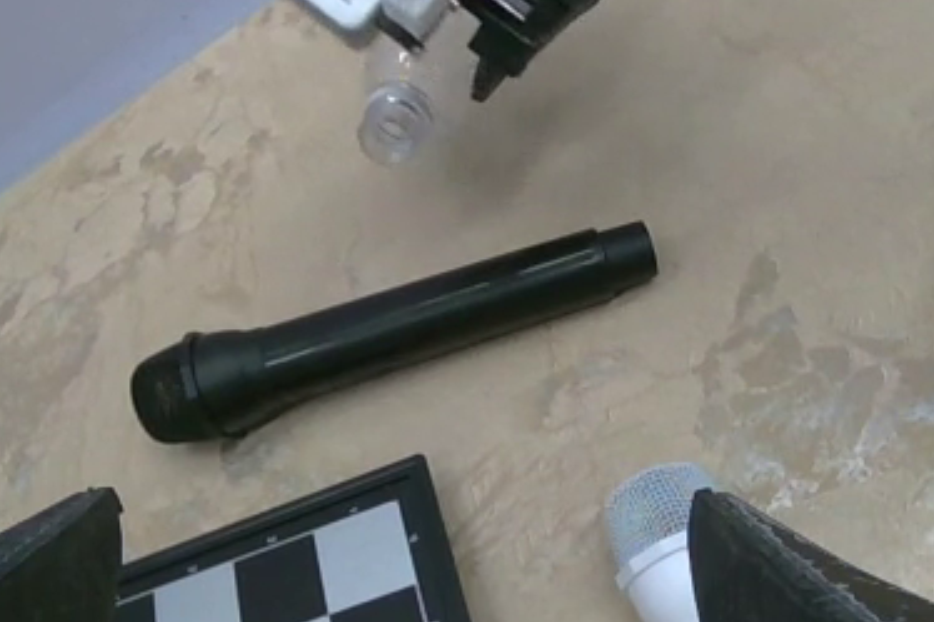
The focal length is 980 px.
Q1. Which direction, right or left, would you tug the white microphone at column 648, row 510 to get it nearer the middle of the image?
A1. Left

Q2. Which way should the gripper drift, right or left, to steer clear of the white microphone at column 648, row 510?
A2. Left

